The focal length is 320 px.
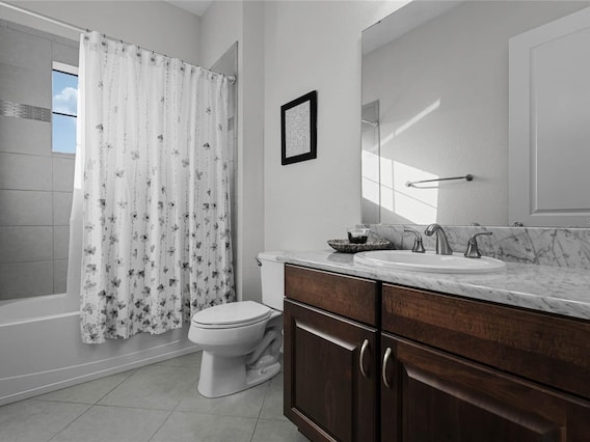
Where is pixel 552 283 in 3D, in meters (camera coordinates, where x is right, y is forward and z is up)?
(0.60, 0.76, -0.15)

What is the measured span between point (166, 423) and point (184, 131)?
1.81 meters

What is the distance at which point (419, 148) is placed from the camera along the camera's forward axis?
1.48 metres

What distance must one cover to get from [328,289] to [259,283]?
1.42 metres

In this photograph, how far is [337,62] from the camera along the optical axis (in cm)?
186

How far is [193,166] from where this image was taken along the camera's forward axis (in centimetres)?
230

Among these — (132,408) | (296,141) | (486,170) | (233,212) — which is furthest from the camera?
(233,212)

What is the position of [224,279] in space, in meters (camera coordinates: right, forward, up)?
(-0.54, 2.43, -0.45)

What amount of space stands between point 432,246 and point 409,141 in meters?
0.50

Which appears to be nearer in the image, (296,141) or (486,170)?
(486,170)

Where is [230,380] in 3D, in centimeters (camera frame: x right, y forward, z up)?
(-37, 180, -91)

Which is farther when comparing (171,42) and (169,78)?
(171,42)

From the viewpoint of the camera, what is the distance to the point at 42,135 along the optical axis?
244 centimetres

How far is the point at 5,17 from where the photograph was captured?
229cm

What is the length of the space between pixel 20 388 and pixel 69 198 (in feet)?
4.63

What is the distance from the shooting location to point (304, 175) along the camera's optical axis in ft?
6.91

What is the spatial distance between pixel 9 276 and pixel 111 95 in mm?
1540

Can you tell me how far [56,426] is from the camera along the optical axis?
59.0 inches

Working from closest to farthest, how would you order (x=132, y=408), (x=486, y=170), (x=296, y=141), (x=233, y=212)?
(x=486, y=170), (x=132, y=408), (x=296, y=141), (x=233, y=212)

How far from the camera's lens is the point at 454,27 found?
136 centimetres

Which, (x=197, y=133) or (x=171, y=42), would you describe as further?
(x=171, y=42)

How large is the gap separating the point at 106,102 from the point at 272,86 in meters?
1.13

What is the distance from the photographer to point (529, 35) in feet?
3.74
